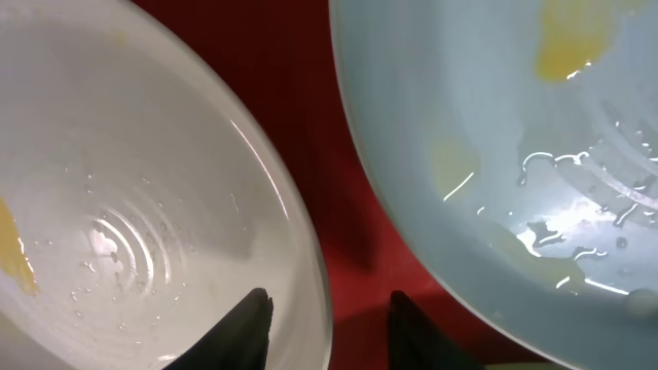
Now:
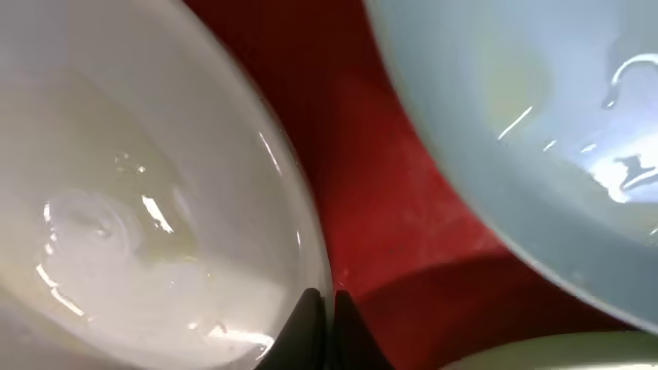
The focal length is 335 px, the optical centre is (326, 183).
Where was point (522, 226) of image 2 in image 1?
[457, 273]
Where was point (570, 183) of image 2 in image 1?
[496, 240]
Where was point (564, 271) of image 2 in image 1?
[488, 311]
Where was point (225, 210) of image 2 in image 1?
[214, 244]
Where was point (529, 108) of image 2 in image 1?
[465, 180]
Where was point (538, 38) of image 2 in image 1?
[469, 131]
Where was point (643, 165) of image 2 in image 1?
[549, 229]
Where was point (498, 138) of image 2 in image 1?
[443, 200]
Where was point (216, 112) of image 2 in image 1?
[216, 162]
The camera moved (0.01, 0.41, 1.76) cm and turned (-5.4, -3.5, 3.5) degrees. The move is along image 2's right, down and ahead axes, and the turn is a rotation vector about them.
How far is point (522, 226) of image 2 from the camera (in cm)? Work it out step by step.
Match in image 1: (457, 273)
Lens distortion: small
Corrected for the turn = (457, 273) rotated by (5.4, 3.5, -3.5) degrees = (483, 233)
Parallax in x = 483 - 522 = -39 px
Pixels from centre = 483 - 326 = 157 px
Depth = (focal length * move right - pixels from centre * move ahead) / parallax = (335 * 0.01 - 157 * 1.76) / (-39) = (3.35 - 276.32) / (-39) = -272.97 / (-39) = 7.0 cm
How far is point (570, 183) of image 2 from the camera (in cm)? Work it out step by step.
Match in image 1: (496, 240)
Lens distortion: small
Corrected for the turn = (496, 240) rotated by (5.4, 3.5, -3.5) degrees = (523, 198)
Parallax in x = 523 - 570 = -47 px
Pixels from centre = 523 - 326 = 197 px
Depth = (focal length * move right - pixels from centre * move ahead) / parallax = (335 * 0.01 - 197 * 1.76) / (-47) = (3.35 - 346.72) / (-47) = -343.37 / (-47) = 7.3 cm
